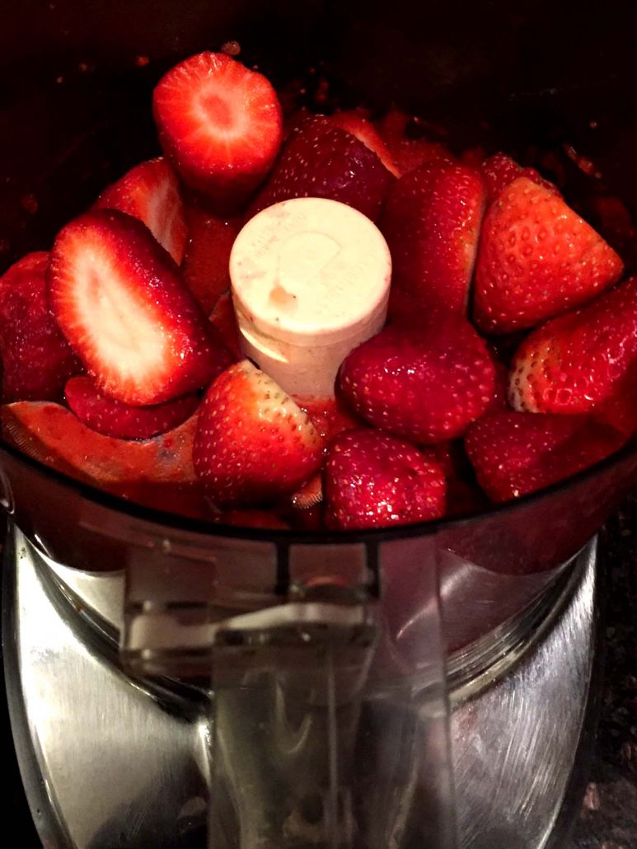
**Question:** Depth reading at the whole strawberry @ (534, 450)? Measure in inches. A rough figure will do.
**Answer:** 11 inches.

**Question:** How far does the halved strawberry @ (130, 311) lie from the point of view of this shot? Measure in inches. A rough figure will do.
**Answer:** 11 inches.

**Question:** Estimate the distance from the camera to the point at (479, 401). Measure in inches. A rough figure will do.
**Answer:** 11 inches.

